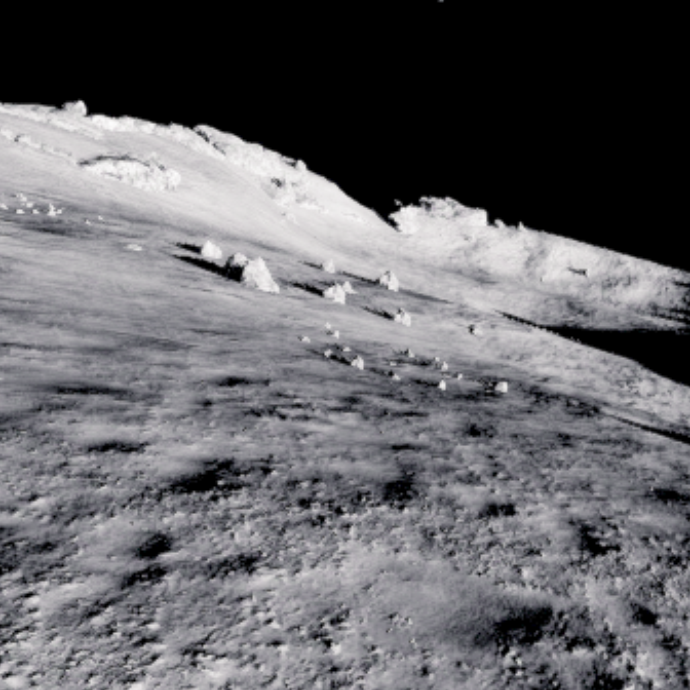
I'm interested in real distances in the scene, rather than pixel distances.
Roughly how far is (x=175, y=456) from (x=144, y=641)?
299 centimetres

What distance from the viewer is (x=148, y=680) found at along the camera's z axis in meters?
3.74

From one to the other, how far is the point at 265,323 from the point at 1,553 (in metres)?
14.5

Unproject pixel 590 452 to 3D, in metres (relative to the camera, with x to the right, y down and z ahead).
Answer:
(4.46, 1.93, 11.65)

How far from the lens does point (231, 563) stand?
5094 mm

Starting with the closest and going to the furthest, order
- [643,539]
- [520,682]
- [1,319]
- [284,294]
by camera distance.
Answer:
[520,682] → [643,539] → [1,319] → [284,294]

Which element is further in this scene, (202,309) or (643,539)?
(202,309)

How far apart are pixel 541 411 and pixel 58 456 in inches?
448

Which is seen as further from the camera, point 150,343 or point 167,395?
point 150,343

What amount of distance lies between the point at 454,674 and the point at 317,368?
9.60m

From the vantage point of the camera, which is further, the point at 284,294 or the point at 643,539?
the point at 284,294

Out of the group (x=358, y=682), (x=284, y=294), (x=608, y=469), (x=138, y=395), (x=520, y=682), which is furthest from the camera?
(x=284, y=294)

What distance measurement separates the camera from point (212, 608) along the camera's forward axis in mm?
4488

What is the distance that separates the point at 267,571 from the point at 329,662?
104 centimetres

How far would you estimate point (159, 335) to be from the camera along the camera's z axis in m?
13.2

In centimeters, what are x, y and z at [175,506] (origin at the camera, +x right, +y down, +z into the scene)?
(-140, 134, 583)

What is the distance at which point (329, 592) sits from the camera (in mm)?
4979

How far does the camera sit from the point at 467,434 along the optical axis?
1084 centimetres

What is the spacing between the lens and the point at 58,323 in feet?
40.0

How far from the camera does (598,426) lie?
1498cm

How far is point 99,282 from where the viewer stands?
19.0 meters

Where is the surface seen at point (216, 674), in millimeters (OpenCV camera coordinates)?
(-688, 1817, 3888)

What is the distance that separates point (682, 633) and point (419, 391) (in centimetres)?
865
